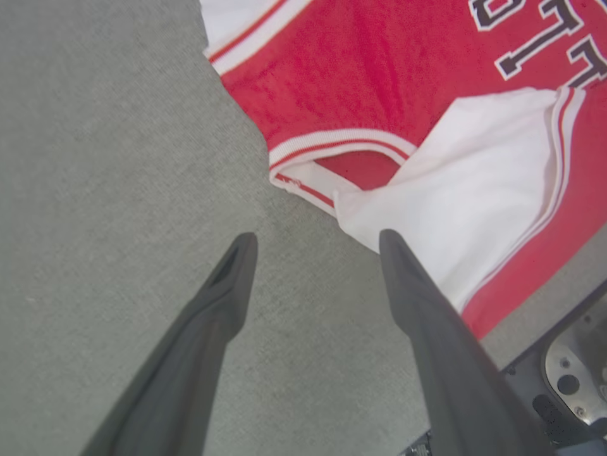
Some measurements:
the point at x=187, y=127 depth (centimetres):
20.5
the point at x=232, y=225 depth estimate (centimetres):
20.1
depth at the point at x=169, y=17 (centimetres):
21.0
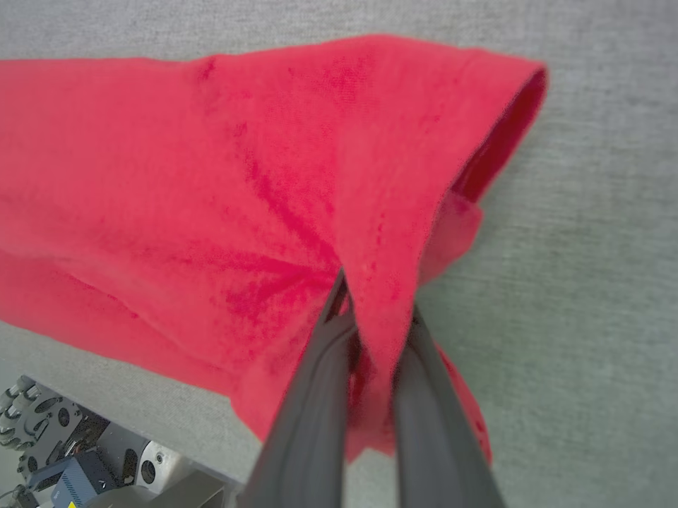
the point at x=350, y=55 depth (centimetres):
10.9
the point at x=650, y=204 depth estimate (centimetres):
8.8
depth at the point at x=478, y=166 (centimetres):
10.0
